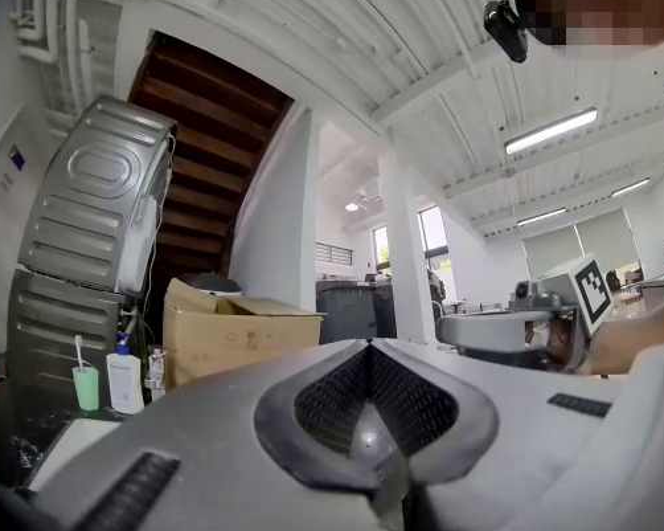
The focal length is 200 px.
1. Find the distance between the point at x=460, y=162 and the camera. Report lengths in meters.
around 2.20 metres
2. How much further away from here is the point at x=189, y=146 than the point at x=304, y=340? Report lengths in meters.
around 0.65 metres
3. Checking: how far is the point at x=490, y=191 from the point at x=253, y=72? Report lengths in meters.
around 3.89 metres
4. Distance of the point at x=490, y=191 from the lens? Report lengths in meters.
around 2.75 metres
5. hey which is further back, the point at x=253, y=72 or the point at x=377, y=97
the point at x=377, y=97
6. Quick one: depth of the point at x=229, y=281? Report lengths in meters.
around 1.58 metres
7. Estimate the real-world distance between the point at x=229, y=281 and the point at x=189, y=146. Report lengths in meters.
around 1.23 metres
